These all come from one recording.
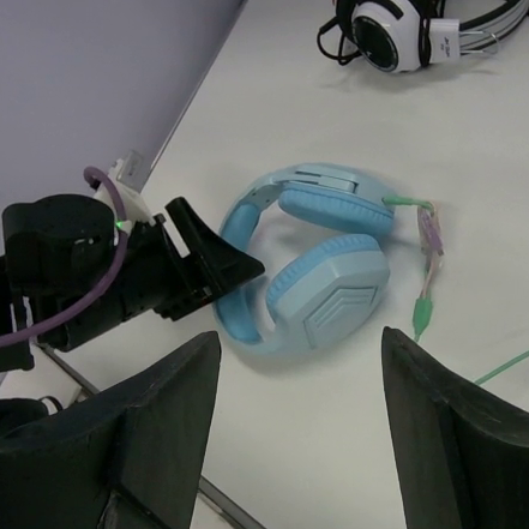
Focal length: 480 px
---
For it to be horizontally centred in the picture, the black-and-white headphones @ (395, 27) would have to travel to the left.
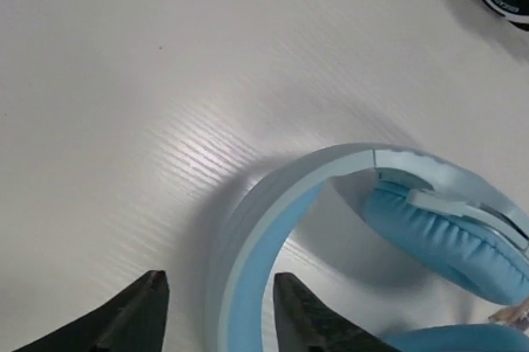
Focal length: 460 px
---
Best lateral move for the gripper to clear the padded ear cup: left.
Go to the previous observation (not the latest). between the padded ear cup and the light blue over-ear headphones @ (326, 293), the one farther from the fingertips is the padded ear cup.
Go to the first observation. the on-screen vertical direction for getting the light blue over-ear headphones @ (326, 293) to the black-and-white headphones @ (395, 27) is up
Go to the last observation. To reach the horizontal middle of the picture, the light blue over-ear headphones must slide left.
